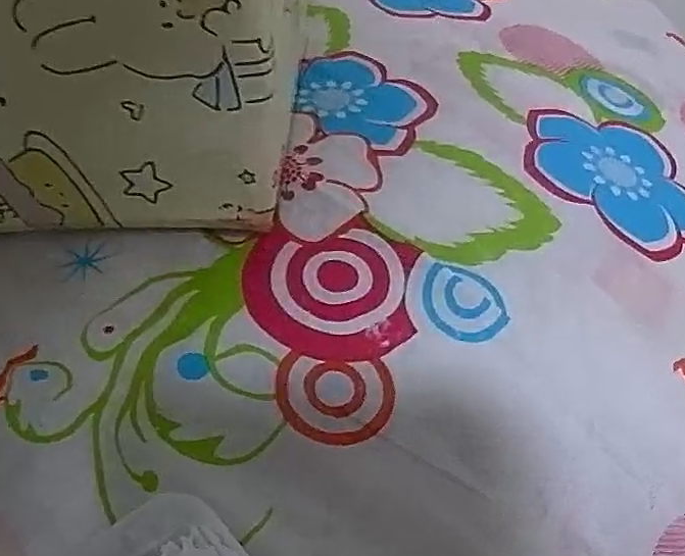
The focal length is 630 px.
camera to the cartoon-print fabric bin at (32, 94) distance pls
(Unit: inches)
I'd say 6 inches.

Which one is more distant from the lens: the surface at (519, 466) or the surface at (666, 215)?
The surface at (666, 215) lies farther out.

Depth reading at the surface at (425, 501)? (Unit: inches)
The surface at (425, 501) sits about 5 inches away.

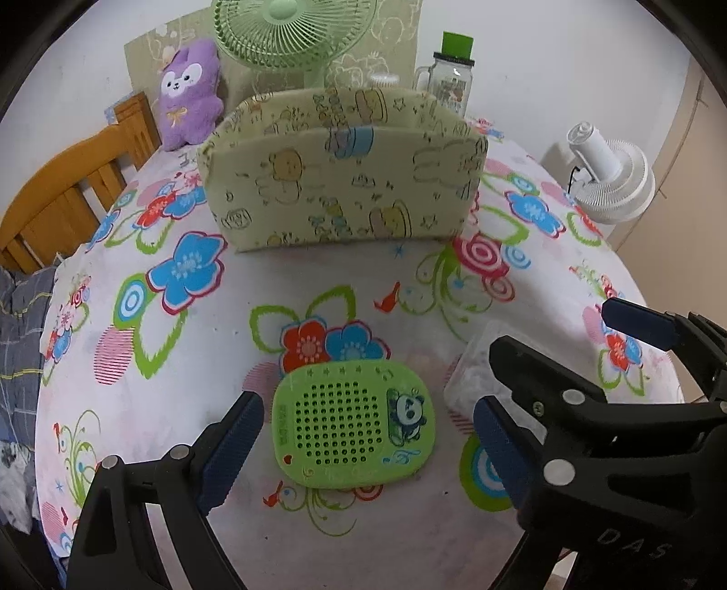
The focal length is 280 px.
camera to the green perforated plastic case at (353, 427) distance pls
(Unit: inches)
I'd say 6 inches.

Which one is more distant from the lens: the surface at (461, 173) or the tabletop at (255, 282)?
The tabletop at (255, 282) lies farther out.

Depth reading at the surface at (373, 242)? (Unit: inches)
The surface at (373, 242) sits about 9 inches away.

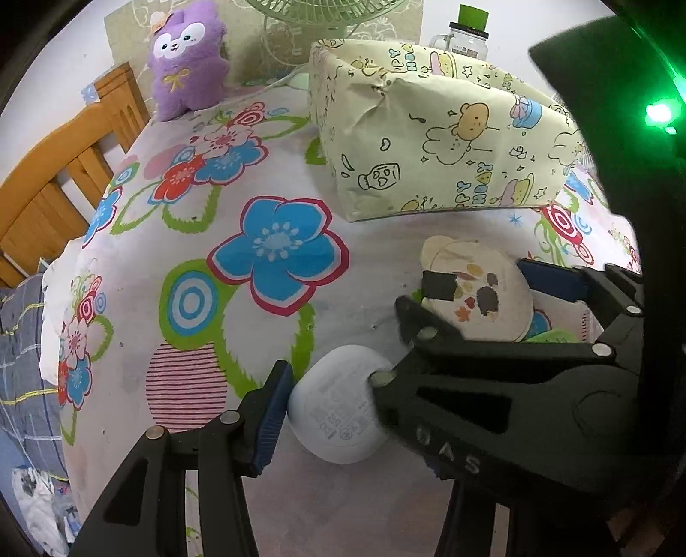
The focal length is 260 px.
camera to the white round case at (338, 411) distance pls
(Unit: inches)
I'd say 4 inches.

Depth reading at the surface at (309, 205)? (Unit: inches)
The surface at (309, 205) sits about 7 inches away.

